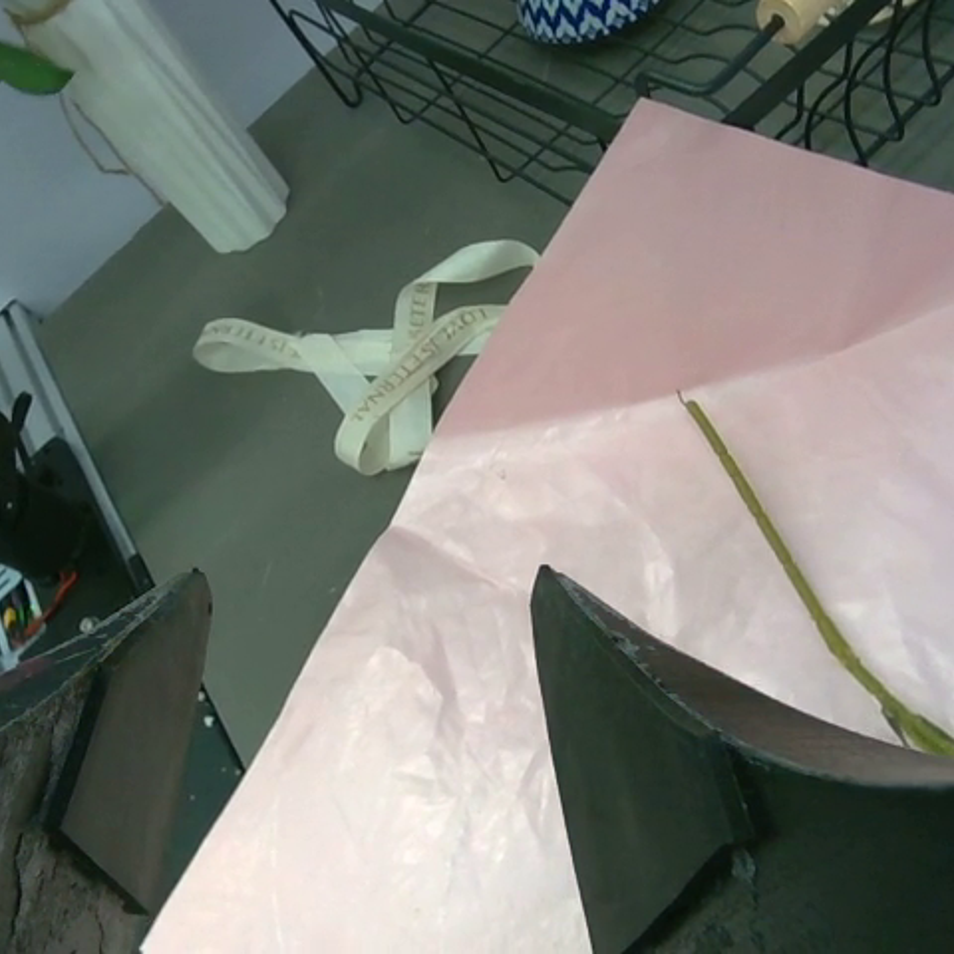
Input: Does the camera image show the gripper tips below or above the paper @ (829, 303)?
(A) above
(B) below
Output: (B) below
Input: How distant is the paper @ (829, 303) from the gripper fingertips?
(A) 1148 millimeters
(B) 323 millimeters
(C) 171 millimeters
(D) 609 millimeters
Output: (B) 323 millimeters
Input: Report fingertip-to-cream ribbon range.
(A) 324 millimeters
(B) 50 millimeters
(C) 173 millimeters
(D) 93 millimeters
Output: (A) 324 millimeters
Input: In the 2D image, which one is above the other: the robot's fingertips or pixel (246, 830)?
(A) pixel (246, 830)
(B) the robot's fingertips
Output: (B) the robot's fingertips
